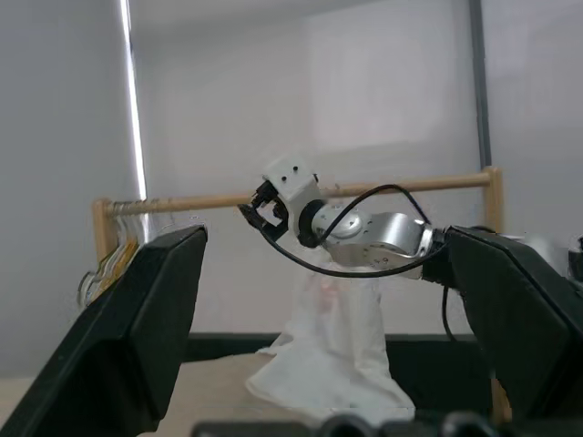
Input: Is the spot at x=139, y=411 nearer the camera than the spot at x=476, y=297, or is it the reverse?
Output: the spot at x=139, y=411
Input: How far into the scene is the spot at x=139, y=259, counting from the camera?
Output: 76 mm
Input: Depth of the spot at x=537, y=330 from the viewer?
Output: 67 mm
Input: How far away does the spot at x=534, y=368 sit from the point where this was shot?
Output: 68 mm
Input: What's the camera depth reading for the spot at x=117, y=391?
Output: 64 mm
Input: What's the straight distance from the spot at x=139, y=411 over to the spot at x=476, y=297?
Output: 83 mm
